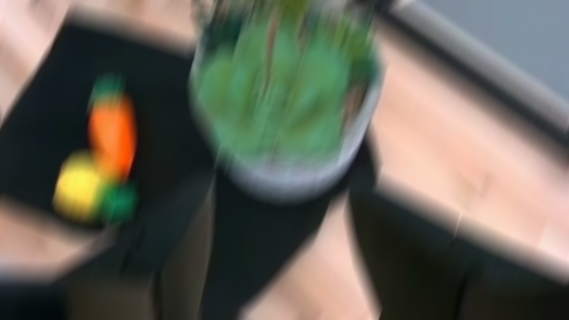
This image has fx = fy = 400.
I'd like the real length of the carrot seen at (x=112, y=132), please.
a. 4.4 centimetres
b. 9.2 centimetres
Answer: b
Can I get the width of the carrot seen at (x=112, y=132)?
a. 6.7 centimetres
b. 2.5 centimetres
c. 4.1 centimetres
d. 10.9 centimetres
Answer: c
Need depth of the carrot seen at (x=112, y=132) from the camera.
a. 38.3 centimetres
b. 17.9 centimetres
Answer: a
